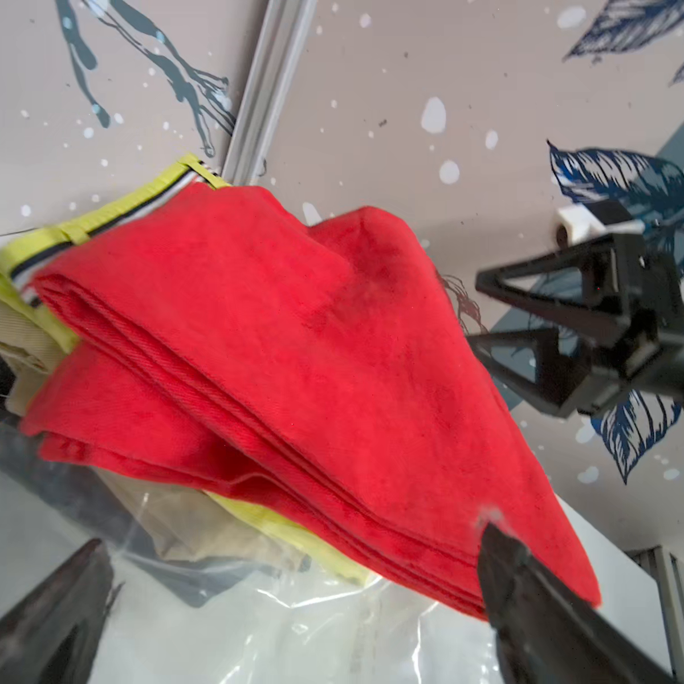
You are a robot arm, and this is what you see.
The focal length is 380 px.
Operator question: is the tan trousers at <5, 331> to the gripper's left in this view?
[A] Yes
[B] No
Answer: [A]
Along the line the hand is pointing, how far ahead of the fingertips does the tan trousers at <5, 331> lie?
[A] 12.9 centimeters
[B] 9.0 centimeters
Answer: [A]
